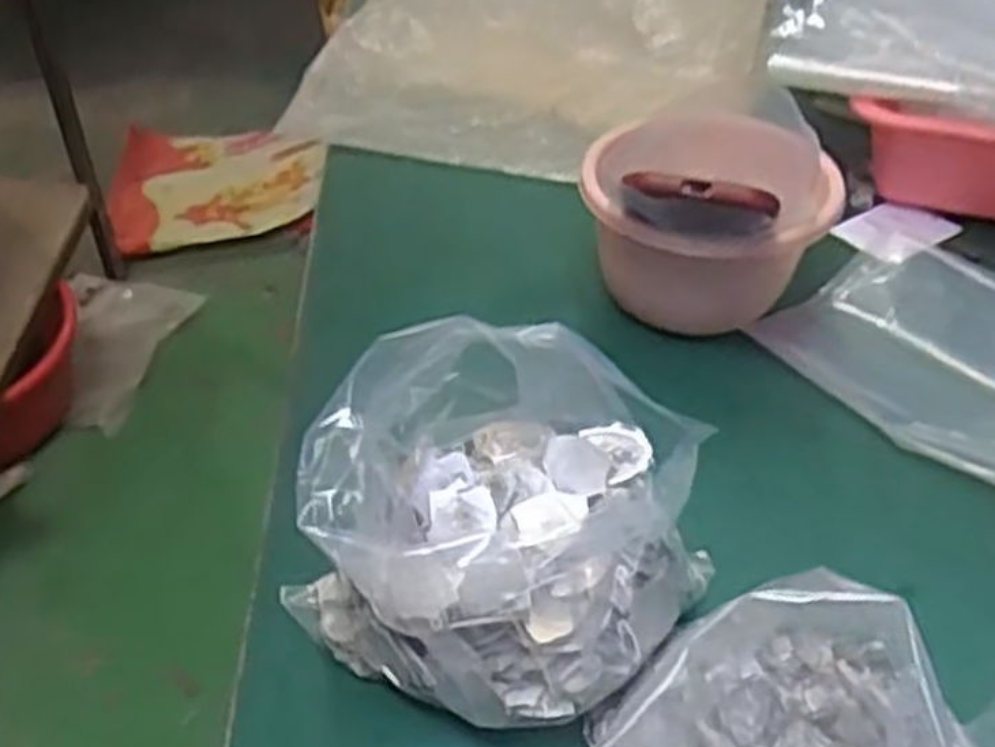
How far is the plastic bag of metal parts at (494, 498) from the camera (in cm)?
45.6
